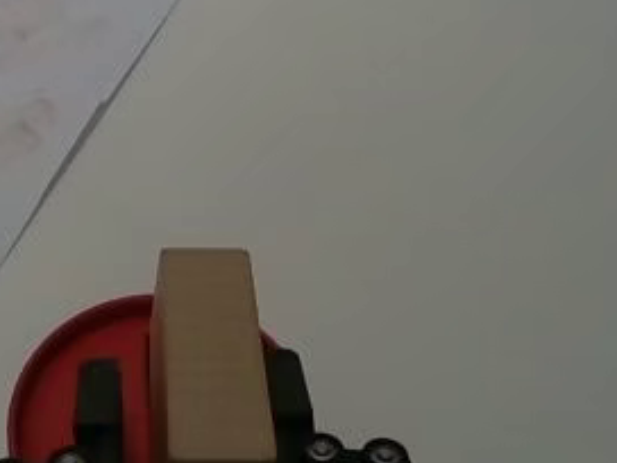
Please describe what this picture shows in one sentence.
A black gripper holds a light brown rectangular block above a round red object on a pale surface, with a whitish sheet bearing faint reddish marks in the upper left corner.
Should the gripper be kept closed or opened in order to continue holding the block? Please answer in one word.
Closed
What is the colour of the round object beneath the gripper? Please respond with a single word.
Red
Of the spot at pixel 164,98 and the point at 203,380, which sits deeper in the scene?
spot at pixel 164,98
Tell me how far into the scene the spot at pixel 359,352 sits, measured from the camera. Give it in m. Number only.
0.227
